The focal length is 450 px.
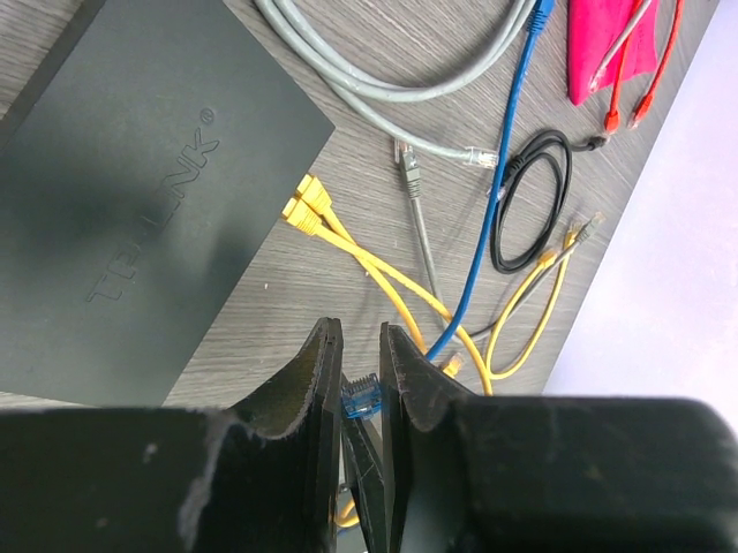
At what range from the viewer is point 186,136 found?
0.167 meters

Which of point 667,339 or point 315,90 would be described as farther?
point 667,339

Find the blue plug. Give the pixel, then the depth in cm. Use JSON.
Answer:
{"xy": [360, 398], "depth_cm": 14.3}

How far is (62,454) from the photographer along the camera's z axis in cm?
3.2

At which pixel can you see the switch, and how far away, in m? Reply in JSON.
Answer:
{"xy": [117, 207], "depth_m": 0.159}

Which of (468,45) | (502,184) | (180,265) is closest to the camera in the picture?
(180,265)

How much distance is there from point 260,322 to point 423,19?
0.199 m

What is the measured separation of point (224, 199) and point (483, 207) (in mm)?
254

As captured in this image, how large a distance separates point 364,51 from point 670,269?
2.026ft

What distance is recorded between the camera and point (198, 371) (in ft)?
0.793

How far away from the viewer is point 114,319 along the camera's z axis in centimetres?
17.4

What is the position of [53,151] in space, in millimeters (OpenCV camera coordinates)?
(-99, -40, 141)

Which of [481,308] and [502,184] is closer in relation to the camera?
[502,184]

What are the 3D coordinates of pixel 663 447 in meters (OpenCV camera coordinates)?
(0.021, 0.012, 0.033)

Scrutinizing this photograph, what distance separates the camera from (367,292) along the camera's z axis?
1.039 ft

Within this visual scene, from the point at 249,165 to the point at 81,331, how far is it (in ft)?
0.298

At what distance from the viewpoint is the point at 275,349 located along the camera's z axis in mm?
275

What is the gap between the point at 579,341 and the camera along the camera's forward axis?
0.726m

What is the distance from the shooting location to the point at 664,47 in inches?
21.38
